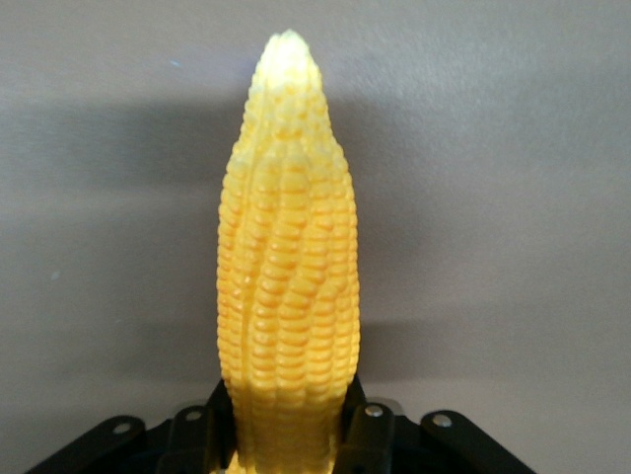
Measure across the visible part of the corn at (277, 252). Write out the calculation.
True size ≈ 4.1 cm
Endpoints: (218, 253), (356, 251)
Size in the image = √((356 - 218)² + (253 - 251)²) = 138 px
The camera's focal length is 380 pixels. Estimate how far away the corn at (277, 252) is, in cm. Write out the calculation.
Depth = focal length · true size / size in the image = 380 · 4.1 / 138 = 11.3 cm
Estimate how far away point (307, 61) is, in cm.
10.9
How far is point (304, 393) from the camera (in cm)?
11.6
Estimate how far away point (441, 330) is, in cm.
15.5
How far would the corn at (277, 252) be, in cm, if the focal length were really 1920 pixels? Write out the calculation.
Depth = focal length · true size / size in the image = 1920 · 4.1 / 138 = 57.0 cm
